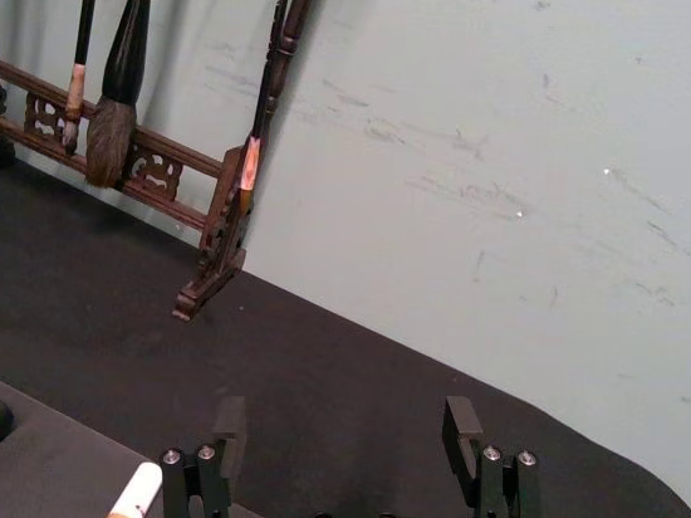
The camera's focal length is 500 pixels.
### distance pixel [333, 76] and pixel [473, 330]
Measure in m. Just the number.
0.230

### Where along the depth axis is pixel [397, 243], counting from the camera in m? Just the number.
0.403

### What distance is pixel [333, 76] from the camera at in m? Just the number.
0.370

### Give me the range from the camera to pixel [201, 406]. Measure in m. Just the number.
0.296

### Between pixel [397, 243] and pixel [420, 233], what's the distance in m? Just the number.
0.020

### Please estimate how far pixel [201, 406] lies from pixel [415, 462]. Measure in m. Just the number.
0.141

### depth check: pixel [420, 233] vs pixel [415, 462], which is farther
pixel [420, 233]

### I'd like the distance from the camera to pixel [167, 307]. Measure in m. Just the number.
0.363

